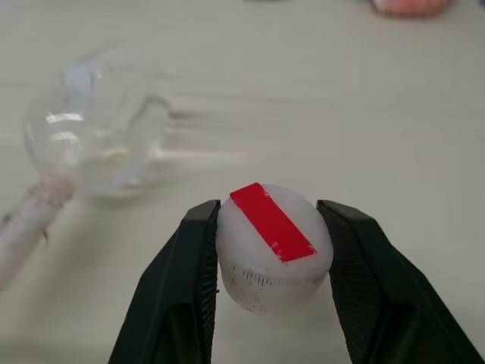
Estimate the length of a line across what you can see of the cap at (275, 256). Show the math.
Real size ≈ 3.6 cm
Opposite edges: (263, 185), (285, 310)
Size in the image = √((285 − 263)² + (310 − 185)²) = 127 px
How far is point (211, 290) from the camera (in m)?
0.070
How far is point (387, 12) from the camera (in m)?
0.344
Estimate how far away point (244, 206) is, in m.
0.087
